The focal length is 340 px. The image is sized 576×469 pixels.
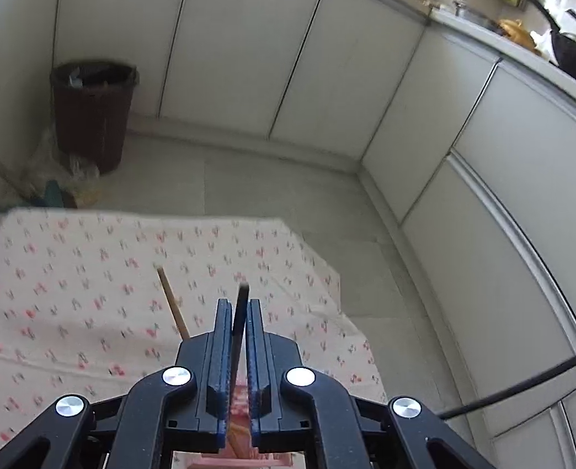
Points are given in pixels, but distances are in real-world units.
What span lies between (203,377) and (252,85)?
1.10m

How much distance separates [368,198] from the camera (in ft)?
4.40

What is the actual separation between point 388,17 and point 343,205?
69.5 centimetres

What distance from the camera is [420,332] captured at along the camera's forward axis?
0.92m

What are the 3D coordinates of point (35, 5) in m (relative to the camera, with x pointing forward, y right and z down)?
(0.552, -0.633, -0.607)

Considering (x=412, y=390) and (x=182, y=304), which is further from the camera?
(x=412, y=390)

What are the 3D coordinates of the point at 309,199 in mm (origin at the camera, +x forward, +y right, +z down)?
(1182, 75, -120)

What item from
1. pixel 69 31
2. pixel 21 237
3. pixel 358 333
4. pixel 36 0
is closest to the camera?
pixel 21 237

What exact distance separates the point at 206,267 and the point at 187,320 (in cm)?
9.2

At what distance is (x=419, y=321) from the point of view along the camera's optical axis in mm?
945

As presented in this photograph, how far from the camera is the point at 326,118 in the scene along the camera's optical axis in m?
1.20

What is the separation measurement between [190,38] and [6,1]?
0.57 meters

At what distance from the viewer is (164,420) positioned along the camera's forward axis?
0.213 ft

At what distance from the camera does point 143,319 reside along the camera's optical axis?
36.8cm

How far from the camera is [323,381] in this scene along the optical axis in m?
0.08

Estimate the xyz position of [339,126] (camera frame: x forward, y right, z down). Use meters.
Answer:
(1.230, 0.199, -0.400)

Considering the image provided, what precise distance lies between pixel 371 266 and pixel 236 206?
45.5 cm

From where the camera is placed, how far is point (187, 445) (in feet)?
0.22

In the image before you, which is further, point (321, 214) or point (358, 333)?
point (321, 214)

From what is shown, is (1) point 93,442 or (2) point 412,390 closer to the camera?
(1) point 93,442

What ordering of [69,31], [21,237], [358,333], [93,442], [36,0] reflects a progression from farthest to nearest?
[69,31] → [36,0] → [358,333] → [21,237] → [93,442]

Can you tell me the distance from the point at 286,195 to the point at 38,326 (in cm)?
92.3

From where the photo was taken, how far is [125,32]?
31.95 inches
